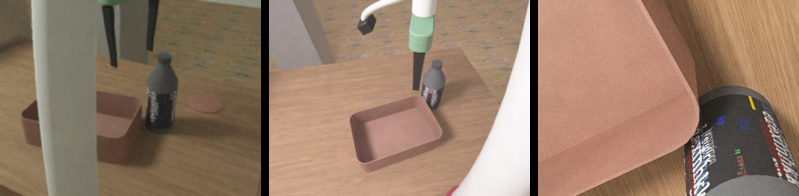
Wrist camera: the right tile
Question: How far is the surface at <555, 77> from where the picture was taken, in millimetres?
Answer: It's roughly 319 millimetres from the lens.

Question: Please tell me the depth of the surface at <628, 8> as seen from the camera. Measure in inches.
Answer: Maybe 11.7 inches.

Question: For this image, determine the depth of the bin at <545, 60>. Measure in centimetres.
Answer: Maybe 31.4 centimetres.

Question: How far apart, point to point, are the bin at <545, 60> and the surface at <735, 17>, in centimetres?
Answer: ~12.8 centimetres

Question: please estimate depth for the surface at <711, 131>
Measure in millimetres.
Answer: That's 275 millimetres.

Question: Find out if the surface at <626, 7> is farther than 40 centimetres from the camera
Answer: No.

